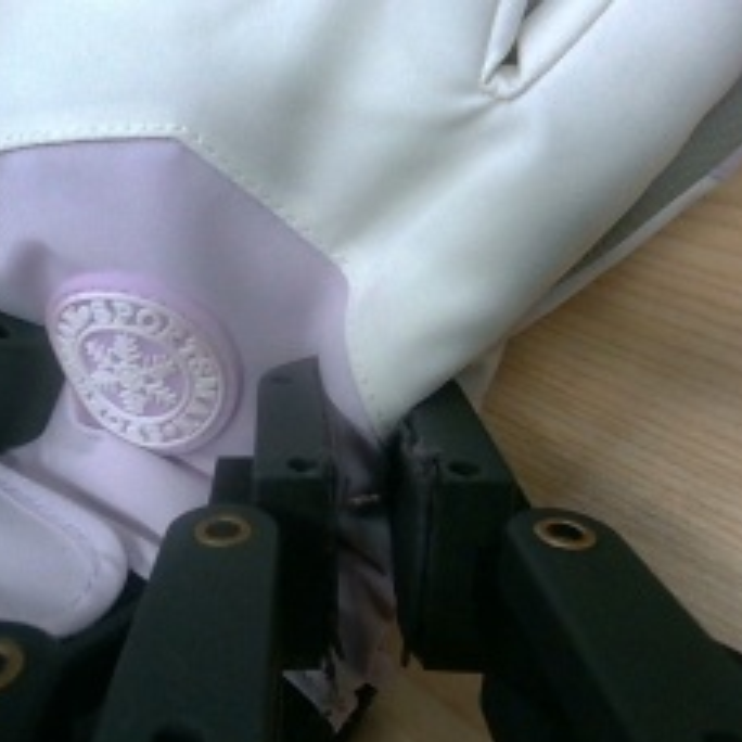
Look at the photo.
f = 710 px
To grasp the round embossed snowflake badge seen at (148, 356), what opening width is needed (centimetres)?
approximately 2.6 centimetres
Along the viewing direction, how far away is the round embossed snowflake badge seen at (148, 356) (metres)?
approximately 0.093 metres
